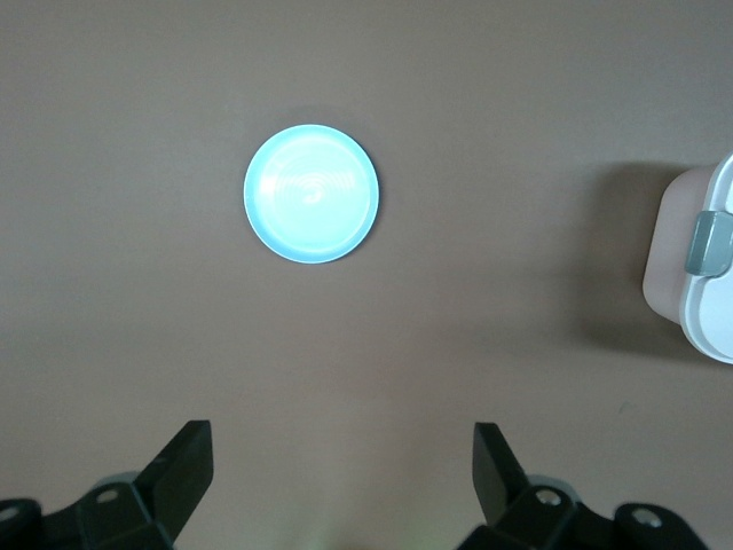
> More than 20 inches between the camera and the light blue plate located at x=312, y=191?
(A) No
(B) Yes
B
> How far is the spot at x=67, y=447 away from the light blue plate located at x=312, y=191?
(A) 22.5 inches
(B) 41.7 inches
(C) 12.2 inches
(D) 6.6 inches
A
> How much distance separates the camera from the spot at x=199, y=122?
(A) 24.2 inches
(B) 16.8 inches
A
> What's the range from the camera to the spot at x=446, y=104?
(A) 6.1 inches
(B) 45.2 inches
(C) 23.1 inches
(D) 11.8 inches
C
> Depth reading at the spot at x=141, y=378?
(A) 26.7 inches
(B) 58.5 inches
(C) 5.6 inches
(D) 12.2 inches
A
> The spot at x=53, y=96 is how far from the camera?
(A) 16.6 inches
(B) 24.6 inches
B
> how much further is the spot at x=67, y=447 than the spot at x=230, y=59 from the cam
(A) 2.7 inches
(B) 6.7 inches
(C) 4.2 inches
(D) 10.7 inches
C
